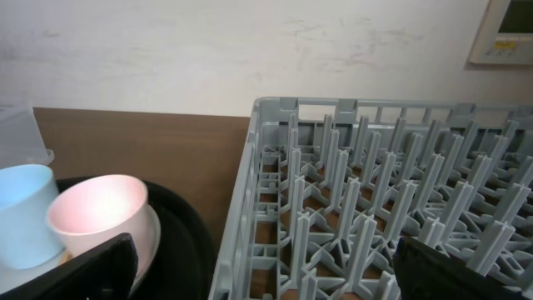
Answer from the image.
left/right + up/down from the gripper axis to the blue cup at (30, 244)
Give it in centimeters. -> Go 22.0 cm to the left and 11.5 cm down.
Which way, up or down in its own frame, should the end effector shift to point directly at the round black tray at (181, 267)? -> It's down in the gripper's frame.
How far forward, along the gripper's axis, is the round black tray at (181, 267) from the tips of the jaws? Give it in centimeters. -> Close to 12.9 cm.
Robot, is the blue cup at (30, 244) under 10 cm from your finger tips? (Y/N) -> N.
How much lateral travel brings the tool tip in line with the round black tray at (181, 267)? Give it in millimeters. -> It's 85 mm to the left.
